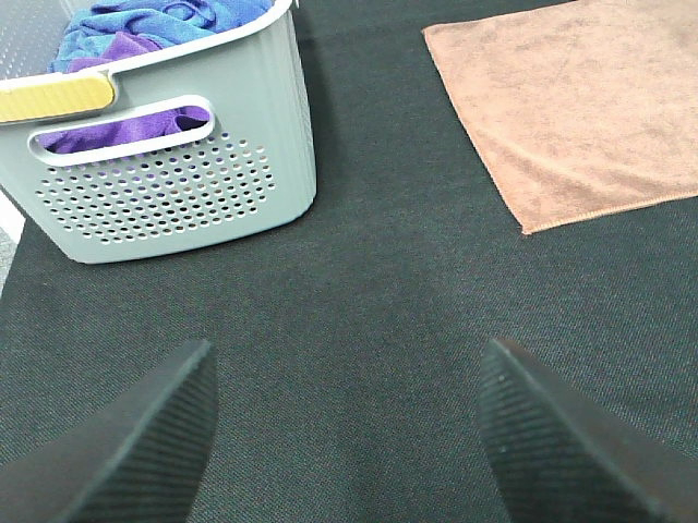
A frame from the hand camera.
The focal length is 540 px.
- which of the surface at (244, 183) and the surface at (620, 446) does the camera see from farther away
a. the surface at (244, 183)
b. the surface at (620, 446)
- a
- Guess how far the surface at (424, 187) is from the lens.
a. 1020 mm
b. 490 mm
c. 236 mm
d. 2123 mm
- b
- From where this photo was taken, how far away is the surface at (189, 75)?
a. 61 mm
b. 187 mm
c. 327 mm
d. 107 mm
- c
- Under 880 mm from the camera, the surface at (136, 31)?
a. No
b. Yes
- b
- I want to know how far the surface at (244, 183) is from the surface at (136, 31).
a. 210 mm
b. 799 mm
c. 410 mm
- a
- Depth to the surface at (556, 229), please.
a. 724 mm
b. 445 mm
- b
